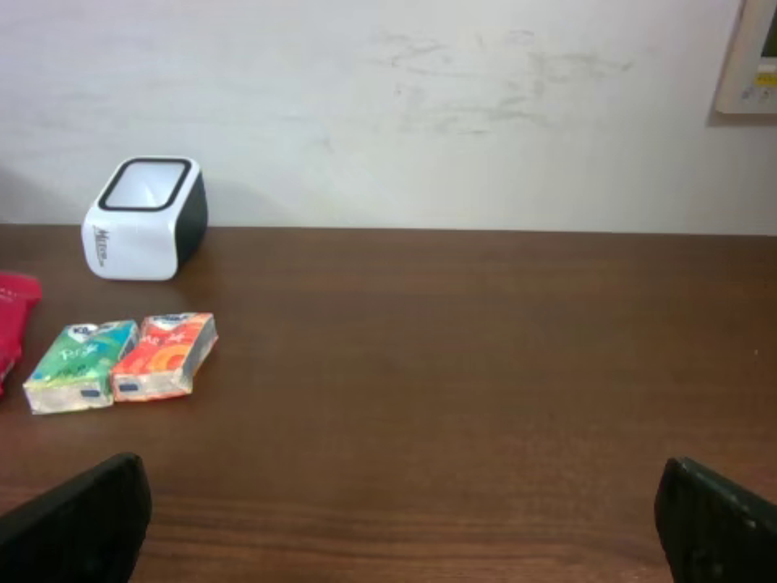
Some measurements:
From the wrist camera view, how far is the orange Kleenex pack at pixel [151, 374] from the fingertips?
Approximately 30 cm
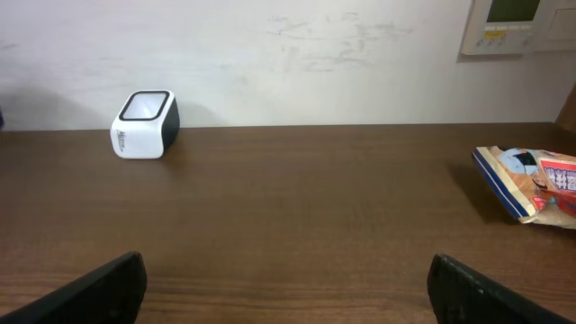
From the wrist camera view, how far is the packet at pixel [528, 175] from the fingertips?
Approximately 39 cm
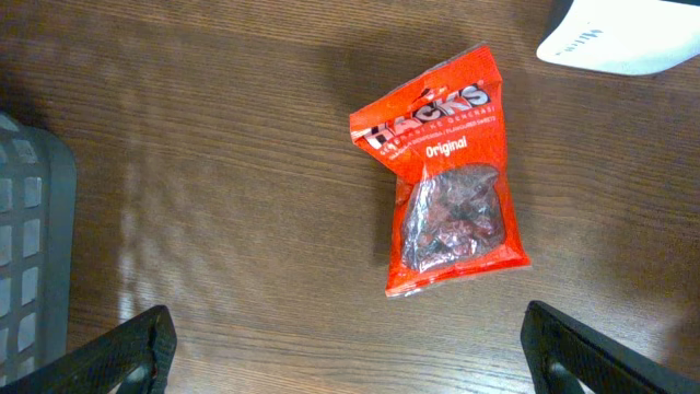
From the wrist camera view, how far is the red bag at pixel [429, 129] from the fingertips?
Approximately 15 cm
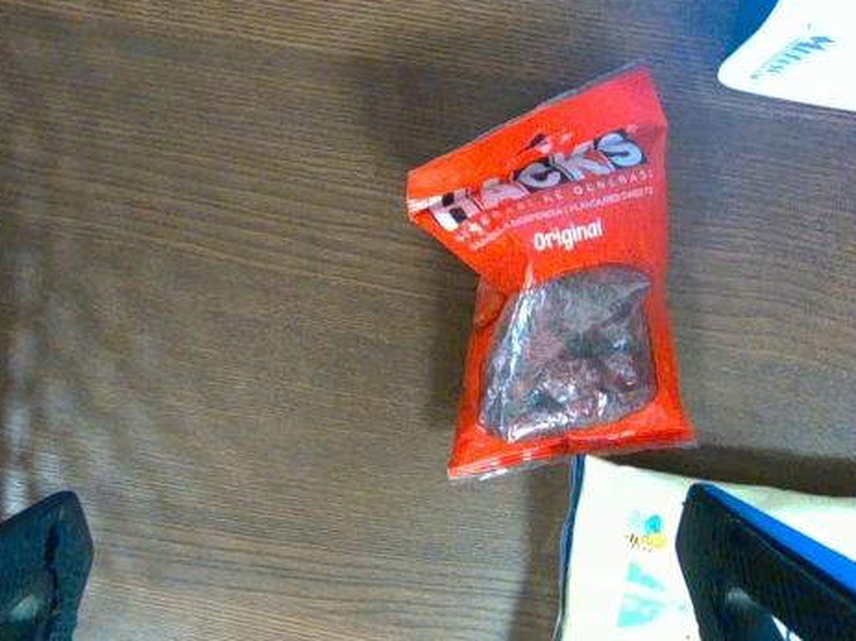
From the wrist camera view, how far is the red bag at pixel [540, 200] from the fingertips?
Approximately 16 cm
